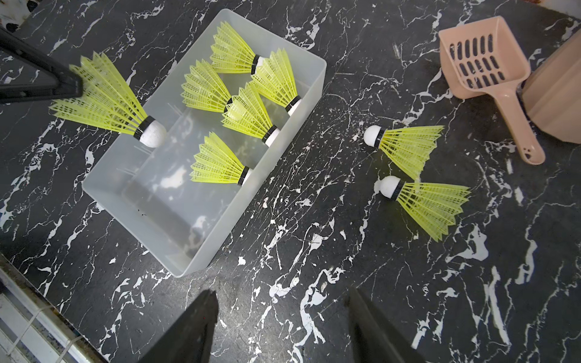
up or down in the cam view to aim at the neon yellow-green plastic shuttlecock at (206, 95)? up
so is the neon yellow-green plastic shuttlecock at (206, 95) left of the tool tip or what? Yes
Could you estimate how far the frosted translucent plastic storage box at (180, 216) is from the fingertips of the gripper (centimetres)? 23.6
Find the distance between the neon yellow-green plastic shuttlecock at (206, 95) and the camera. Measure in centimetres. 26.9
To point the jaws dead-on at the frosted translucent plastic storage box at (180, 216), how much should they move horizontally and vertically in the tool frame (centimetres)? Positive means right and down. -14.4, 7.6
